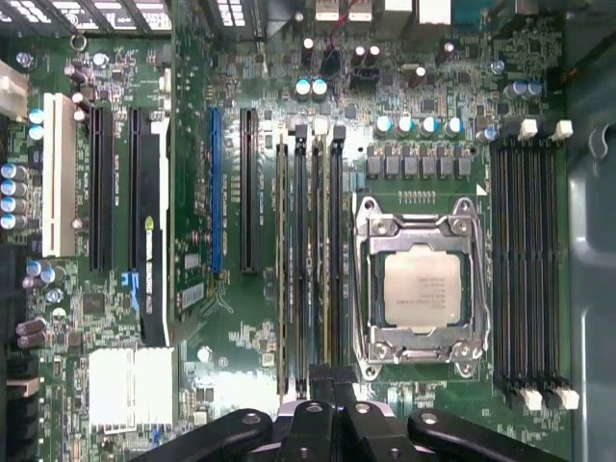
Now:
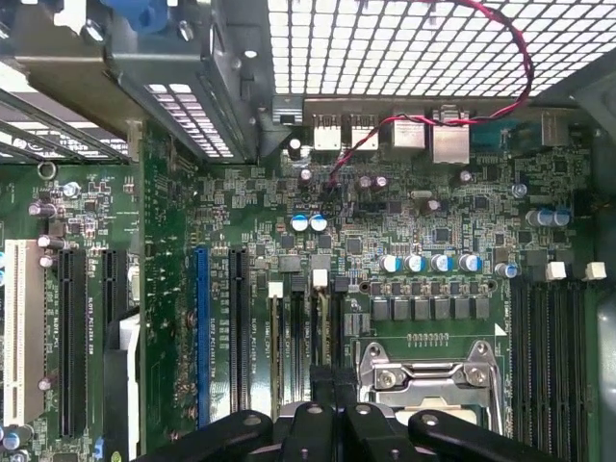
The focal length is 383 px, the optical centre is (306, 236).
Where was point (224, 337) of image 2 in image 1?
[235, 191]
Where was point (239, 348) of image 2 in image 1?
[248, 201]
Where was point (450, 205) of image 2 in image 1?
[436, 79]
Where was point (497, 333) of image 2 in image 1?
[478, 193]
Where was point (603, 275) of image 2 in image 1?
[570, 131]
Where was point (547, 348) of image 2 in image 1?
[523, 206]
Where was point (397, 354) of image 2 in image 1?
[389, 208]
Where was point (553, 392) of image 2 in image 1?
[529, 244]
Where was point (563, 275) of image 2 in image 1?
[535, 130]
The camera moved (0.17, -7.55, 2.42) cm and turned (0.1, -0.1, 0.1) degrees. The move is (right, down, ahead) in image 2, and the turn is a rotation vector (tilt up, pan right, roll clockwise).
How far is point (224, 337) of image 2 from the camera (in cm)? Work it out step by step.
Match in image 1: (235, 191)
Lens distortion: small
With the camera's turn undone = (235, 191) rotated by (-0.1, 0.1, -0.1) degrees = (236, 192)
Shift in y = 192 - 337 = -145 px
Pixels from centre = 192 - 236 = -44 px
Depth = (focal length * move down - pixels from centre * move ahead) / shift = (383 * (-7.55) - (-44) * 2.42) / (-145) = (-2891.65 - (-106.48)) / (-145) = -2785.17 / (-145) = 19.2 cm
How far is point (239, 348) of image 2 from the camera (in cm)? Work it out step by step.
Match in image 1: (248, 201)
Lens distortion: small
With the camera's turn undone = (248, 201) rotated by (-0.1, 0.1, -0.1) degrees = (249, 202)
Shift in y = 202 - 348 = -146 px
Pixels from centre = 202 - 236 = -34 px
Depth = (focal length * move down - pixels from centre * move ahead) / shift = (383 * (-7.55) - (-34) * 2.42) / (-146) = (-2891.65 - (-82.28)) / (-146) = -2809.37 / (-146) = 19.2 cm
